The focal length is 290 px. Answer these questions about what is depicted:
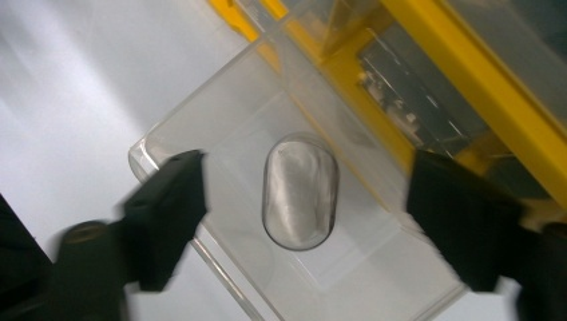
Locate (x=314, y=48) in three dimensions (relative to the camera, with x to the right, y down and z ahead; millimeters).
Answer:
(21, -72, 187)

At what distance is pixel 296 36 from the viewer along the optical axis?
0.638 ft

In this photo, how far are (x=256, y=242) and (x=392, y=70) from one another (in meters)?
0.20

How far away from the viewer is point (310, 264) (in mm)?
296

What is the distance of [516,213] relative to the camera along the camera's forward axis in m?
0.07

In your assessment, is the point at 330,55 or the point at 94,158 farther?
the point at 94,158

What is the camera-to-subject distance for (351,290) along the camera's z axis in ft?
0.97

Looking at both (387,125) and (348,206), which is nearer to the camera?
(387,125)

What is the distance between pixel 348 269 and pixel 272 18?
243 mm

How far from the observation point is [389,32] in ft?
0.62

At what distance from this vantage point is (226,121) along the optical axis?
0.31 metres

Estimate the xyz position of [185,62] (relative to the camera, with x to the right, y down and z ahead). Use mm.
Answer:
(-105, -105, 311)

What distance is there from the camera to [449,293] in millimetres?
294

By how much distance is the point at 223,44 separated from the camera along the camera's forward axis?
1.026 feet

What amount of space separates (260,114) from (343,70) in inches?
5.22

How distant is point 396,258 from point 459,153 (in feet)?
0.50

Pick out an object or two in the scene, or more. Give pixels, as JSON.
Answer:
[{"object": "drawer", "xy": [294, 221]}]

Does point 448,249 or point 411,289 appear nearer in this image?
point 448,249
